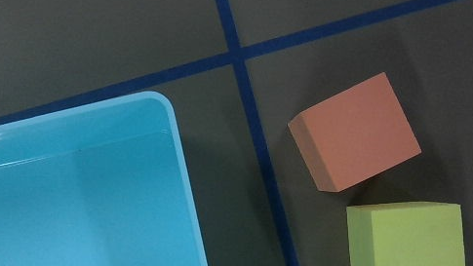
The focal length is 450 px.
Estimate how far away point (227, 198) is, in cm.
36.7
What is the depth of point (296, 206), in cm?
36.5
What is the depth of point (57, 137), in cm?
31.8
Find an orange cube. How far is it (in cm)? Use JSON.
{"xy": [354, 134], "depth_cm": 30.6}
